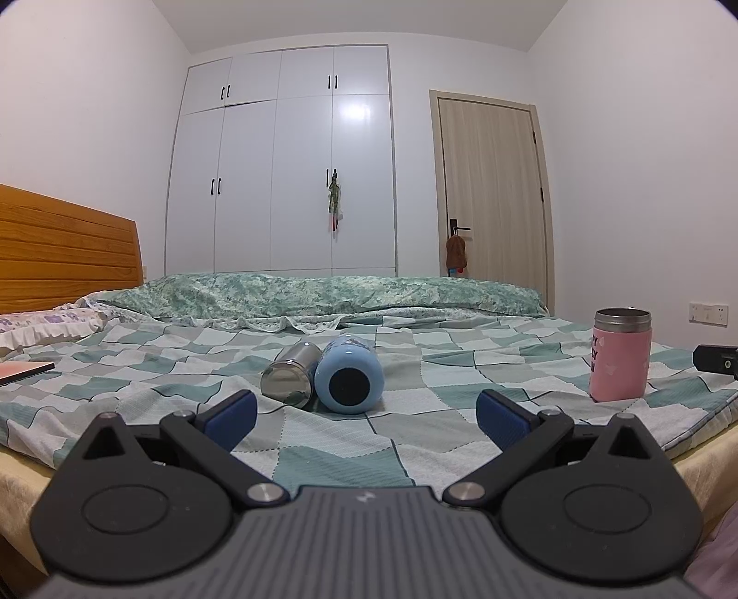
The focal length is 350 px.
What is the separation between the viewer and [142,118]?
5.507 ft

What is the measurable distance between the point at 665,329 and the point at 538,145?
1.70 metres

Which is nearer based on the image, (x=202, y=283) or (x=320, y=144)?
(x=202, y=283)

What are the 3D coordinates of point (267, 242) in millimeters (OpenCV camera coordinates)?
(-693, -439, 2224)

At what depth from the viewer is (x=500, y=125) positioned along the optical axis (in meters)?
2.23

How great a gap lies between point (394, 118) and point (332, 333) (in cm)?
191.2

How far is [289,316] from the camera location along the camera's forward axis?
3.445ft

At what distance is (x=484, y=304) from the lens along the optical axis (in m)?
1.11

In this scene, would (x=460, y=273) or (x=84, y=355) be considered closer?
(x=84, y=355)

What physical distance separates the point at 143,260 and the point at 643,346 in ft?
8.09

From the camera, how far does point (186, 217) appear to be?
7.192 ft

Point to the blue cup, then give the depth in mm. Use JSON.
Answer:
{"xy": [349, 380], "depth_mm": 373}

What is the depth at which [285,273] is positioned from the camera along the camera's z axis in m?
2.24

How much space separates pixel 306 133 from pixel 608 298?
2.27 metres

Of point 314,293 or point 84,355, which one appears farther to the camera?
point 314,293

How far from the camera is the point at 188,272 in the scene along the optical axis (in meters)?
2.22

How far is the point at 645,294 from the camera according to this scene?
4.621ft

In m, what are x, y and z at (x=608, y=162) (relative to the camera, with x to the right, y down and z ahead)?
(1.427, -0.868, 1.575)

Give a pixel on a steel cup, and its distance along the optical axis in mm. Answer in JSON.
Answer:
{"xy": [291, 381], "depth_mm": 382}
